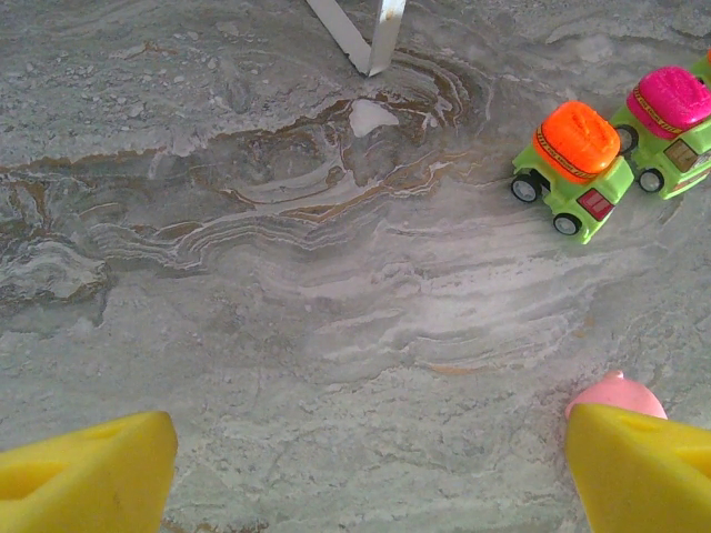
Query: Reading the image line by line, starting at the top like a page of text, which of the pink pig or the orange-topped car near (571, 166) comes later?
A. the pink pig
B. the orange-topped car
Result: A
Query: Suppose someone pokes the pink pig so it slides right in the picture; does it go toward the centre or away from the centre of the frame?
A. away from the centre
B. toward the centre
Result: A
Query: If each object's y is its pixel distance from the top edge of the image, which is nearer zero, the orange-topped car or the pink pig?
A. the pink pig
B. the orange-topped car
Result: B
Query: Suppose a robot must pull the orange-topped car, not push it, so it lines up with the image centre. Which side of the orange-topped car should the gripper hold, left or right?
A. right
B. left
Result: B
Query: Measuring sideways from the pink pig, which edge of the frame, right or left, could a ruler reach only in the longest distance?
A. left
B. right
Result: A
